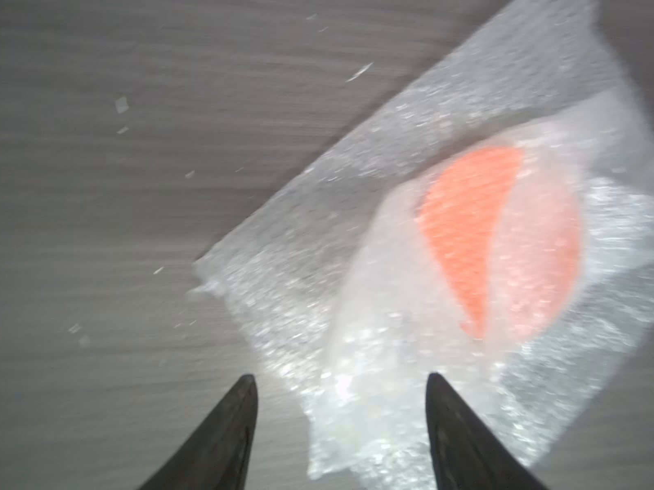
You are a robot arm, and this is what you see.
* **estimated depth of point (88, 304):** 0.20 m
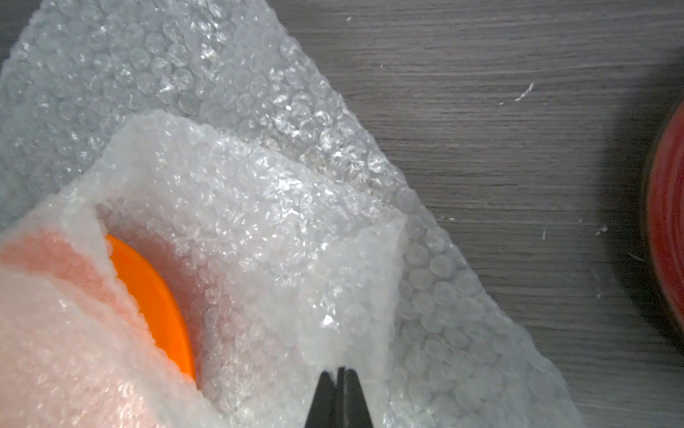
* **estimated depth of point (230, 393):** 0.13 m
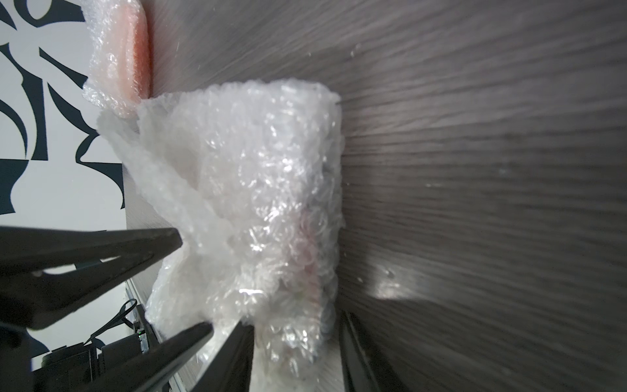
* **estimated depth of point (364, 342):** 0.07 m
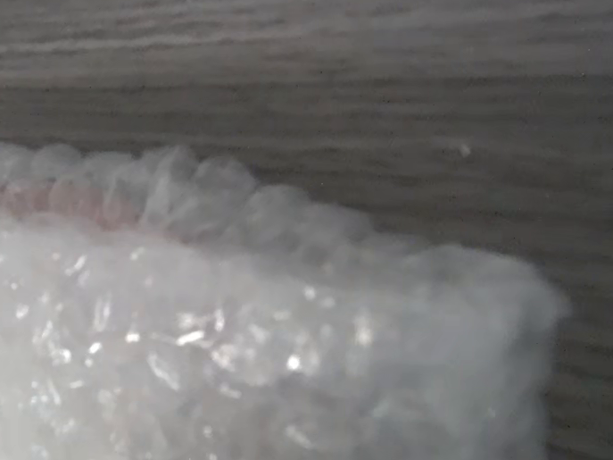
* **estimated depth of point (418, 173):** 0.10 m
